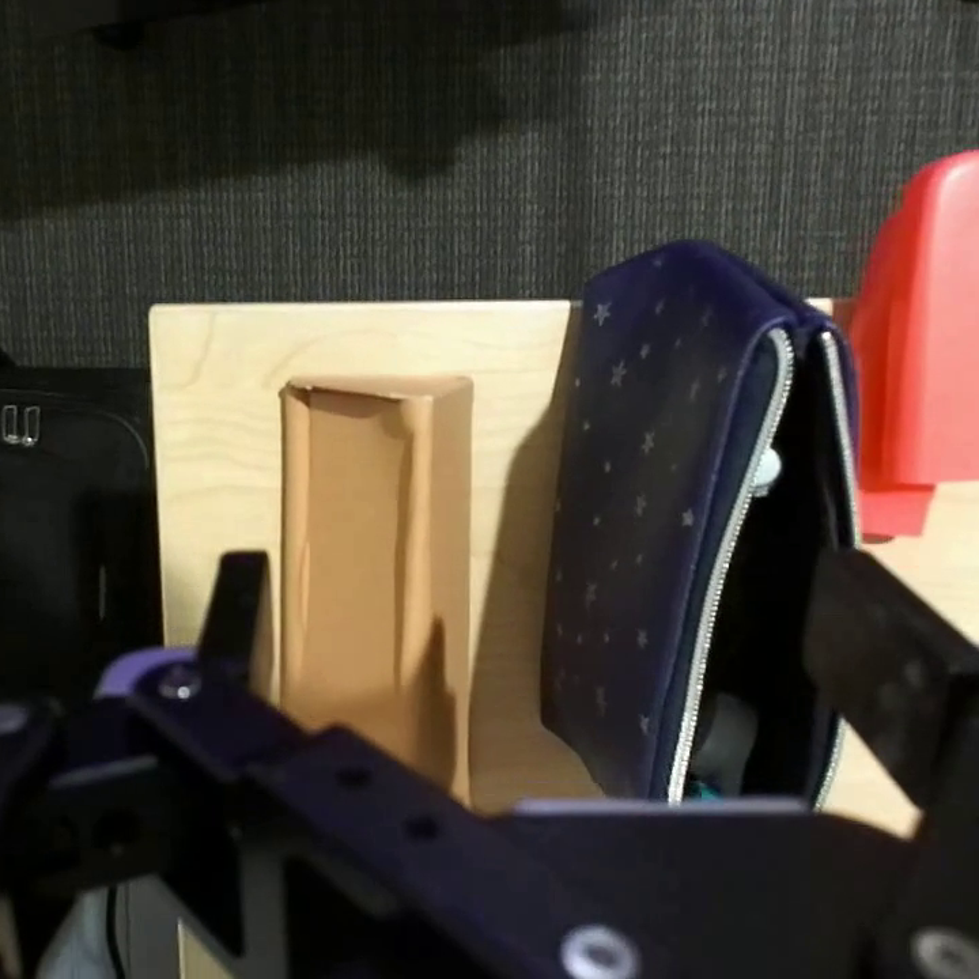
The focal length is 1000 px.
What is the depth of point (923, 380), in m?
0.32
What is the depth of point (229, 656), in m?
0.12
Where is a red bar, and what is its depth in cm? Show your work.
Pixel: (966, 341)
Endpoints: (932, 162), (932, 491)
Span in pixels = 491 - 162 = 329 px
Actual span ≈ 10.5 cm
Distance = focal length * actual span / span in pixels = 1000 * 10.5 / 329 = 31.9 cm
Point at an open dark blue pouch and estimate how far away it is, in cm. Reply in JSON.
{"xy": [639, 544], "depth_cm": 27.4}
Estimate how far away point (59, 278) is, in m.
1.10
